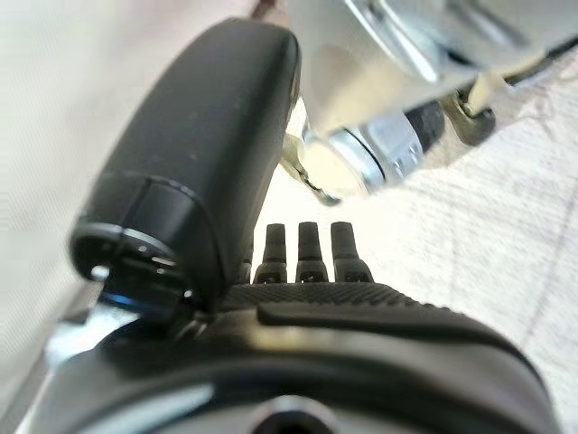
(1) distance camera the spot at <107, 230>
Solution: 0.05 m
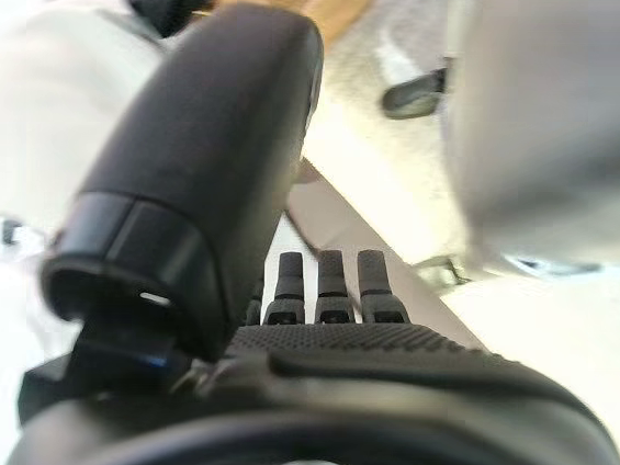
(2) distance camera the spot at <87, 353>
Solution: 0.05 m
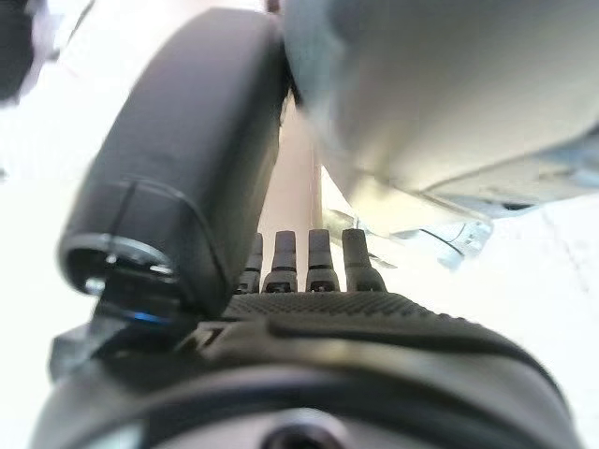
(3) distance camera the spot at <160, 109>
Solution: 0.06 m
